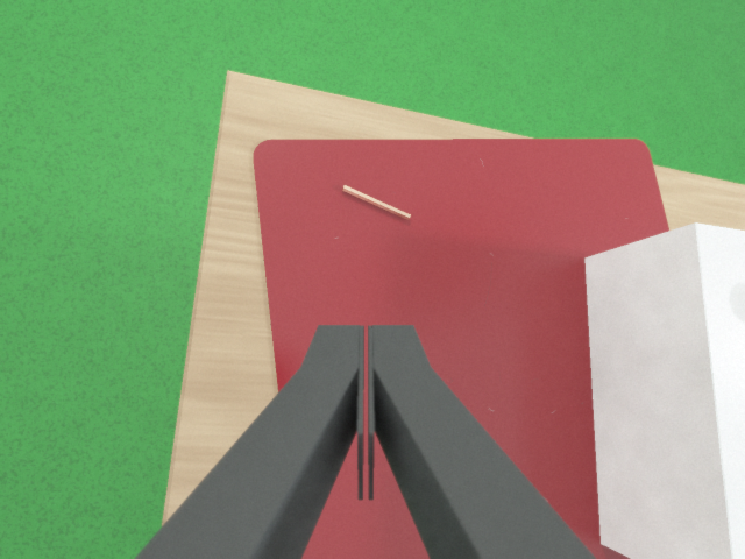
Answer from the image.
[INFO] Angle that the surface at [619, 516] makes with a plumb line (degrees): 0 deg
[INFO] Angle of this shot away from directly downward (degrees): 19 deg
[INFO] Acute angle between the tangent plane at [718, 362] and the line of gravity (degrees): 90 deg
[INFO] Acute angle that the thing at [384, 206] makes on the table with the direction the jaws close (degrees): 20 deg
